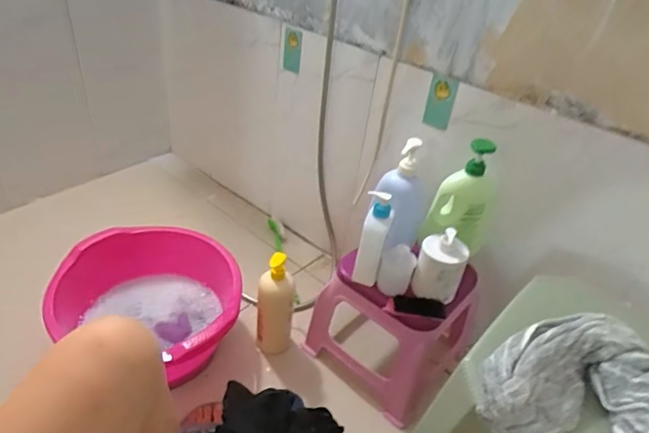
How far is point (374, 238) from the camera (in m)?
0.87
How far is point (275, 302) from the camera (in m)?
1.03
